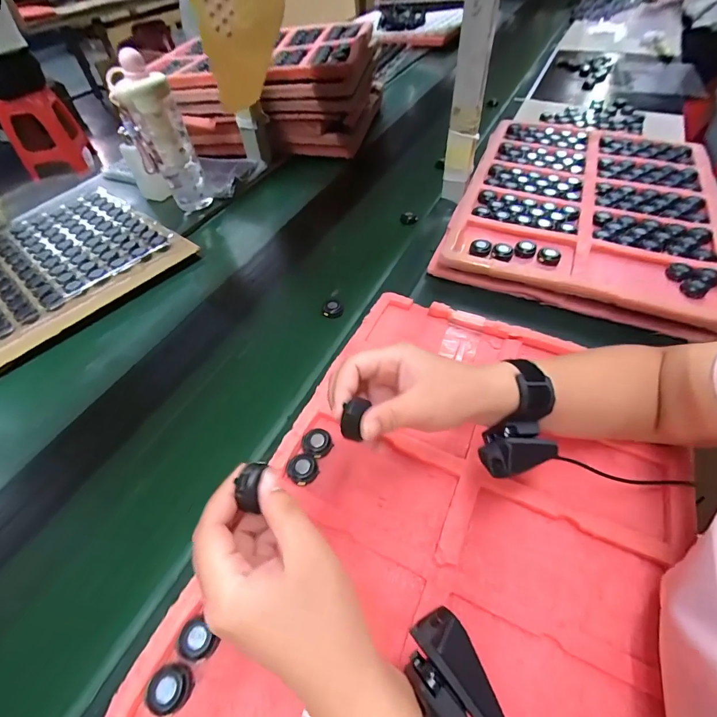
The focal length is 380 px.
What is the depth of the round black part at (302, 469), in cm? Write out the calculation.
Edges: (302, 452), (302, 486)
Physical span ≈ 3.3 cm
Span in pixels = 486 - 452 = 34 px
Distance = focal length × physical span / span in pixels = 380 × 3.3 / 34 = 36.9 cm
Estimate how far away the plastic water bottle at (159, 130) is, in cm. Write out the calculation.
Edges: (121, 49), (199, 211)
Physical span ≈ 32.4 cm
Span in pixels = √((199 - 121)² + (211 - 49)²) = 180 px
Distance = focal length × physical span / span in pixels = 380 × 32.4 / 180 = 68.4 cm
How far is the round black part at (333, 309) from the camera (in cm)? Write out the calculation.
Edges: (322, 309), (343, 309)
Physical span ≈ 3.1 cm
Span in pixels = 343 - 322 = 21 px
Distance = focal length × physical span / span in pixels = 380 × 3.1 / 21 = 56.1 cm
